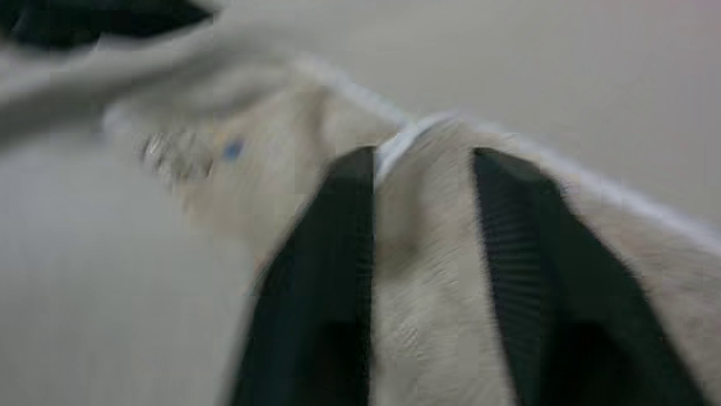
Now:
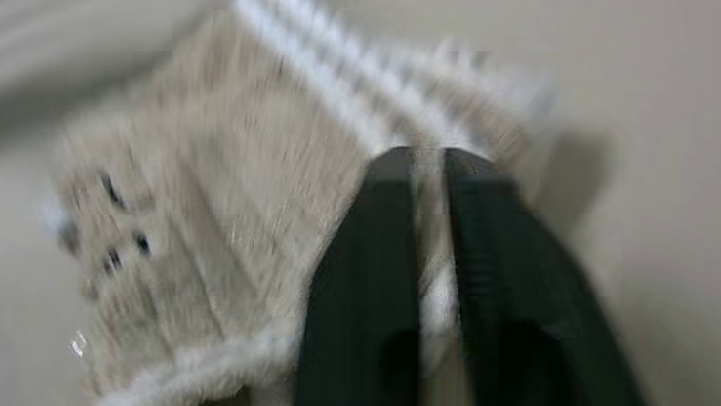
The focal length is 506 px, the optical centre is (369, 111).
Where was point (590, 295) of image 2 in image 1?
on the gripper
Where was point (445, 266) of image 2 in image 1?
[474, 250]
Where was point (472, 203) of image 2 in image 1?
on the gripper
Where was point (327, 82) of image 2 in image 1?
moved
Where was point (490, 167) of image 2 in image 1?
on the gripper
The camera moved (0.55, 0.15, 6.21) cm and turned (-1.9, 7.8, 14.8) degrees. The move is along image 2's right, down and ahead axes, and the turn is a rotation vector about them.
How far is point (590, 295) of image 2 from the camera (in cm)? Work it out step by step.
Match in image 1: it moves with the camera, so can't triangulate
Estimated depth ≈ 6.4 cm
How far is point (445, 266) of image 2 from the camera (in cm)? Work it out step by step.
Match in image 1: (474, 250)
Lens distortion: small
With the camera's turn undone = (474, 250) rotated by (1.9, -7.8, -14.8) degrees = (433, 208)
Parallax in y = 208 - 266 = -58 px
Pixels from centre = 208 - 111 = 97 px
Depth = (focal length * move down - pixels from centre * move ahead) / parallax = (506 * 0.15 - 97 * 6.21) / (-58) = (75.9 - 602.37) / (-58) = -526.47 / (-58) = 9.1 cm
